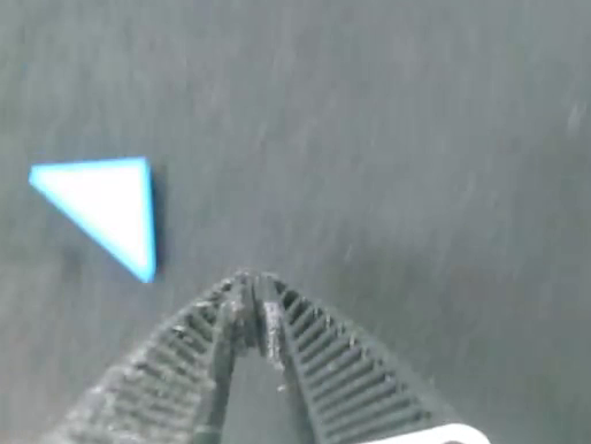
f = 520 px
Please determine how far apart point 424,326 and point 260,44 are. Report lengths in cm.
11.1
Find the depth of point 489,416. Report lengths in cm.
17.2
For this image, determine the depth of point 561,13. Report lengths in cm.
19.5
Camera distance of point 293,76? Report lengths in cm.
18.0
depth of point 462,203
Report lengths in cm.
18.1
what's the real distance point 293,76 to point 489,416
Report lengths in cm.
13.1
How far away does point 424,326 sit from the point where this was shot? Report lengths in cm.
17.4
